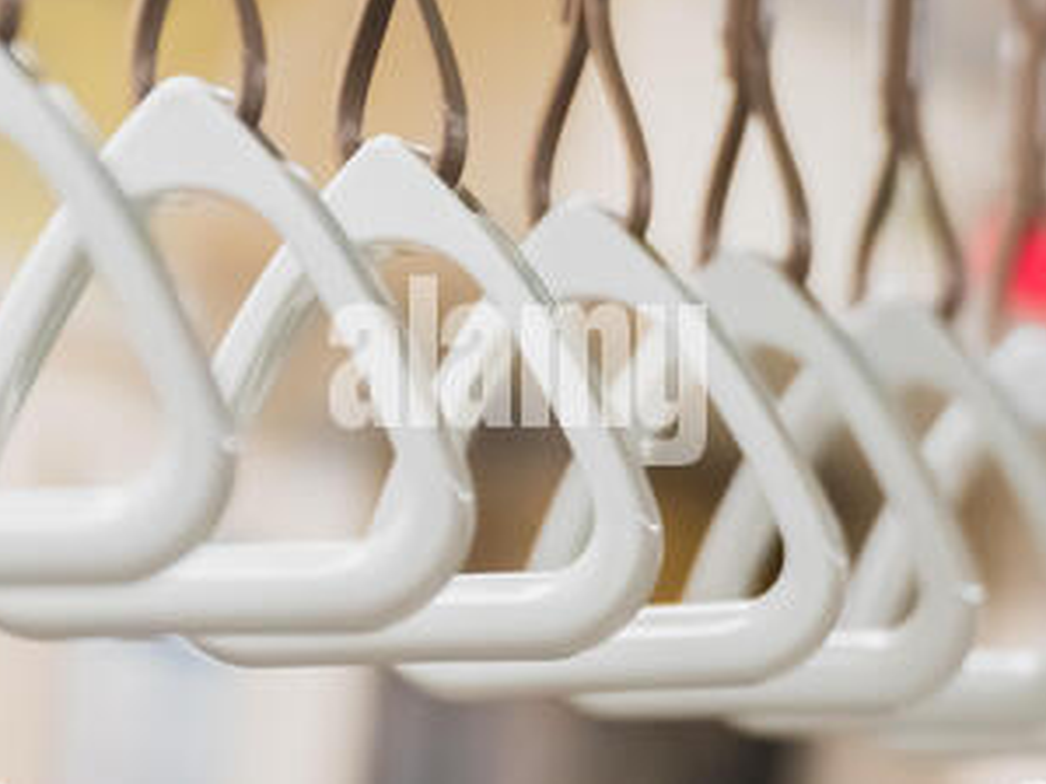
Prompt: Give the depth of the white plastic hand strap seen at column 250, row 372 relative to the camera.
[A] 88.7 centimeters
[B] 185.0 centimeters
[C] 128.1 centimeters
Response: [A] 88.7 centimeters

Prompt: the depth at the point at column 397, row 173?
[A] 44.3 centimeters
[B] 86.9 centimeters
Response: [B] 86.9 centimeters

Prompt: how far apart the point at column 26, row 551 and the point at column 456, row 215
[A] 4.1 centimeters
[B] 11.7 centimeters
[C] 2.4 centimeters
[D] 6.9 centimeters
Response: [B] 11.7 centimeters

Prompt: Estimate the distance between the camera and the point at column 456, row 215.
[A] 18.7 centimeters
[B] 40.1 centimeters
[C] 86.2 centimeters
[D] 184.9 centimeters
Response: [C] 86.2 centimeters

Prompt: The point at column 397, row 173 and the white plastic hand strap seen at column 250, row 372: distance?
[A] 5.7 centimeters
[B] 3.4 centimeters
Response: [A] 5.7 centimeters

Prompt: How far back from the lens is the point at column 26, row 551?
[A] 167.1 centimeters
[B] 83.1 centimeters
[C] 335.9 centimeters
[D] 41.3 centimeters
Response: [B] 83.1 centimeters

